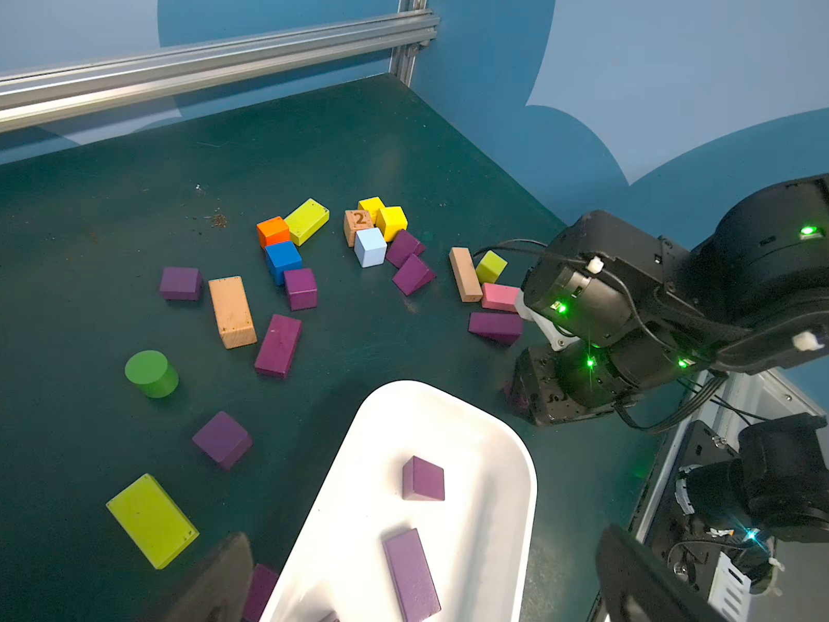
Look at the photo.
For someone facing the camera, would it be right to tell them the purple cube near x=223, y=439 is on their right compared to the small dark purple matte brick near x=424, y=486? yes
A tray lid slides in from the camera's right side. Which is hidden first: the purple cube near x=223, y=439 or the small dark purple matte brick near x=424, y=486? the small dark purple matte brick
